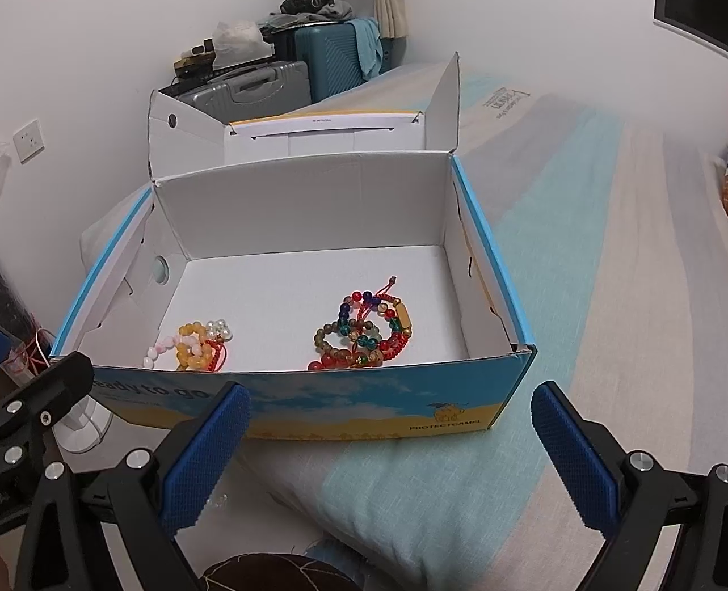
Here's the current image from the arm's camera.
> Find the distance between the surface at column 364, row 364 and the camera. No need to be exact.
About 29 cm
> What's the depth of the surface at column 616, row 34 in this frame? No need to be exact.
About 68 cm
> If you measured straight from the surface at column 314, row 127 to the surface at column 415, row 574 with a ruler, what would you get? No need to be exact.
About 60 cm
> Which is more close to camera, the surface at column 403, row 470 or the surface at column 514, row 329?
The surface at column 514, row 329
> Where along the depth axis is the surface at column 415, row 574, counting from the camera? No need to be exact.
About 20 cm
